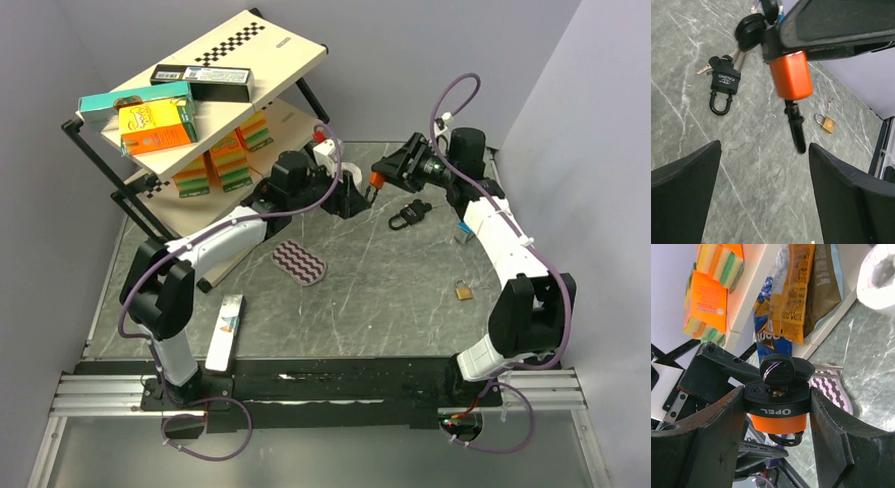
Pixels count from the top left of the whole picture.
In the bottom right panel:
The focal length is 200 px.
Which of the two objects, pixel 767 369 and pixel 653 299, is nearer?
pixel 767 369

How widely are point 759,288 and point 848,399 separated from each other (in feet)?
0.905

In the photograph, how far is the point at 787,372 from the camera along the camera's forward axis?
0.432 feet

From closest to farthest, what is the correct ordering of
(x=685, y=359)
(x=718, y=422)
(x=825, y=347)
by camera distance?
1. (x=718, y=422)
2. (x=825, y=347)
3. (x=685, y=359)

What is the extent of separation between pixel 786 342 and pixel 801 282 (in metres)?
0.165

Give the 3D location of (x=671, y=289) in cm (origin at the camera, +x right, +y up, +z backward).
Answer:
(-35.6, 27.1, -72.2)

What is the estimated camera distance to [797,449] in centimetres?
55.7

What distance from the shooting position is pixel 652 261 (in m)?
0.680

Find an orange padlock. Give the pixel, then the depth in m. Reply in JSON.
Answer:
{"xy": [777, 417], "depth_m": 0.136}

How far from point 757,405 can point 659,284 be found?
750mm

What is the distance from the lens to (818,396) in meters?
0.114

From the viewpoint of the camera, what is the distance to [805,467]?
0.525 metres

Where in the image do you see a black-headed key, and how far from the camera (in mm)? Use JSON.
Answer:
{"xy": [780, 371], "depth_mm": 131}

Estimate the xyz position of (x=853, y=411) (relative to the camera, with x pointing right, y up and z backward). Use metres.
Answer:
(0.166, -0.096, -0.405)

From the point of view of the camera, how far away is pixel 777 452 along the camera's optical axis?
0.636 ft

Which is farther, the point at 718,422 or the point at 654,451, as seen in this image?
the point at 718,422

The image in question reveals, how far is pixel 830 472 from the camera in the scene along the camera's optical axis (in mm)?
75

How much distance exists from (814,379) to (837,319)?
0.491 ft

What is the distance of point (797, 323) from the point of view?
478 mm
